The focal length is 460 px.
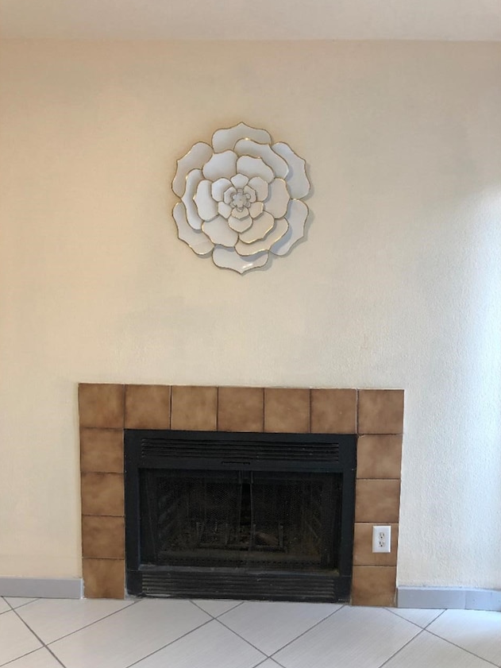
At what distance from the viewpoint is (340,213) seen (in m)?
1.52

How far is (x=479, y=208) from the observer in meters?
1.51

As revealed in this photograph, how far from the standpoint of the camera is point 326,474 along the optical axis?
5.28 ft

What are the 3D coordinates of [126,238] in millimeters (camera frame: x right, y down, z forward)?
(-417, -321, 1548)

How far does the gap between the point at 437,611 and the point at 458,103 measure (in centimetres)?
171

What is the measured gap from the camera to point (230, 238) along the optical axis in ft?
4.96

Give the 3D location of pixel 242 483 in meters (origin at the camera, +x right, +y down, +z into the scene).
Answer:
(-0.03, 0.53, 1.63)

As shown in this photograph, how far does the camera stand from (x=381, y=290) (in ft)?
5.06

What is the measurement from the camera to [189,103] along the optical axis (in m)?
1.51

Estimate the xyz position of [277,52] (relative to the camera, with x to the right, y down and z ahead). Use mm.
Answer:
(88, -915, 1493)

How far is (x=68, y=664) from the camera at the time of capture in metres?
1.34

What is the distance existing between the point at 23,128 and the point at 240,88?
29.1 inches

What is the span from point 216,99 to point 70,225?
0.64 metres

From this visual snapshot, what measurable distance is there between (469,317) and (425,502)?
65 centimetres

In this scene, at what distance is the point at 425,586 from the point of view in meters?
1.62

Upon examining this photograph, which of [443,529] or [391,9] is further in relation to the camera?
[443,529]

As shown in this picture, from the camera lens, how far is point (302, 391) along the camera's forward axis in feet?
5.12

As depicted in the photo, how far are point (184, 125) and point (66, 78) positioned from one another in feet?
1.39

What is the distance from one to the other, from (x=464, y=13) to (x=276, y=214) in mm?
786
